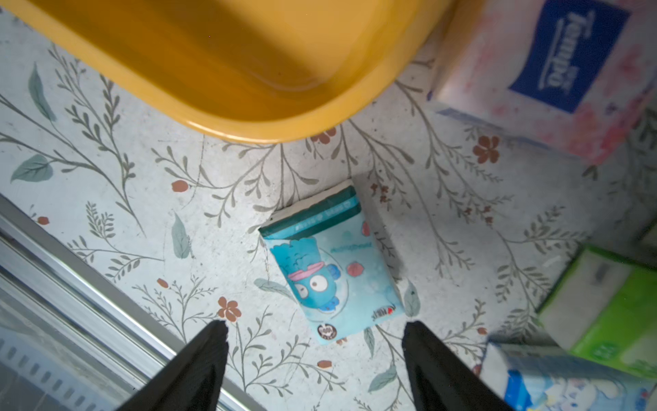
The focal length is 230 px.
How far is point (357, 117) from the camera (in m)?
0.123
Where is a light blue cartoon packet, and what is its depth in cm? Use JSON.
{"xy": [318, 237], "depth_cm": 11.2}
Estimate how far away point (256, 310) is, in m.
0.161
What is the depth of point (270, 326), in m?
0.164
